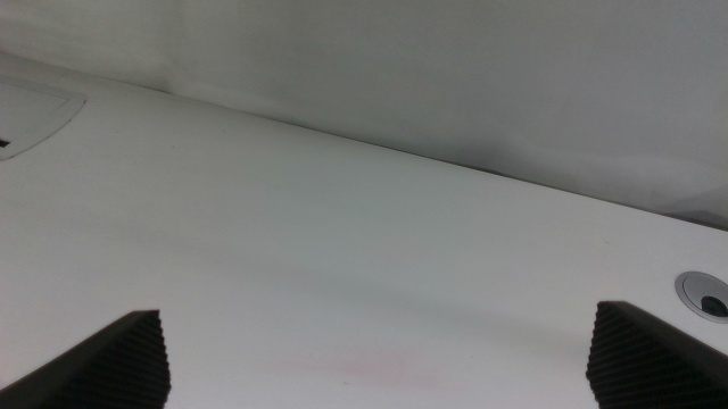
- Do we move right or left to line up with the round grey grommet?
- Right.
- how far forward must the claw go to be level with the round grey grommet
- Roughly 12 inches.
